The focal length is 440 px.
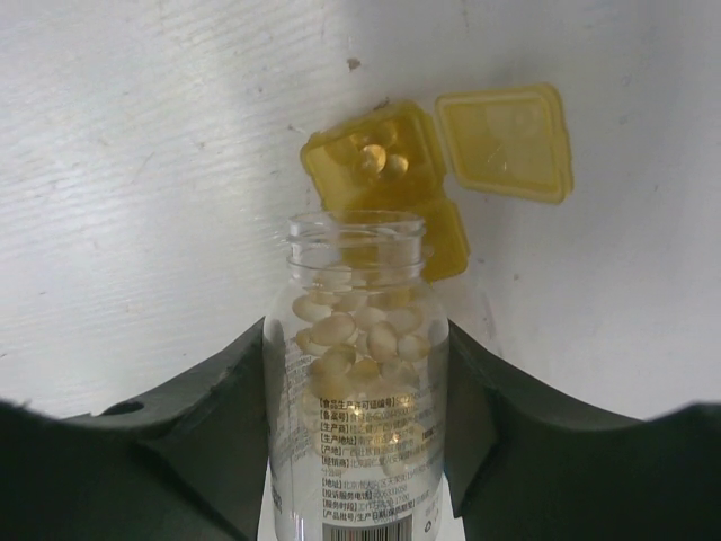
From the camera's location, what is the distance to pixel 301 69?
14.1 centimetres

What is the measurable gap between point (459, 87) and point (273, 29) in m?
0.061

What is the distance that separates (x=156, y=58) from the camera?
14.1 centimetres

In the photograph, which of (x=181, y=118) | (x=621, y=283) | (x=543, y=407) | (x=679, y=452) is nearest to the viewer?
(x=679, y=452)

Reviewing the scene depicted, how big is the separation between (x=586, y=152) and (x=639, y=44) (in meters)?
0.034

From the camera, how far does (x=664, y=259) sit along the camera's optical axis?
0.551 feet

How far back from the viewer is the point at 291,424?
110mm

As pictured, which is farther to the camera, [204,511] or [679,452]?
[204,511]

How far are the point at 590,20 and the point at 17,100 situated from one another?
0.189 meters

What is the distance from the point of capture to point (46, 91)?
0.486 ft

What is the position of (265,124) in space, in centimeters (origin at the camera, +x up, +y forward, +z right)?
(5.1, 15.0, -3.3)

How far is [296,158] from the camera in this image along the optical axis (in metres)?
0.156

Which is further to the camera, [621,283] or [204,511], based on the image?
[621,283]

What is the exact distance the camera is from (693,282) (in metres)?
0.172

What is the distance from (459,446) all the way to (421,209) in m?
0.070

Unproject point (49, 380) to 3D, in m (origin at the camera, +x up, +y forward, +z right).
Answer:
(-0.054, 0.220, -0.159)

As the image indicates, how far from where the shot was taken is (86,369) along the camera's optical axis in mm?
214

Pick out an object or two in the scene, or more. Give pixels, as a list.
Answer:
- clear pill bottle (358, 383)
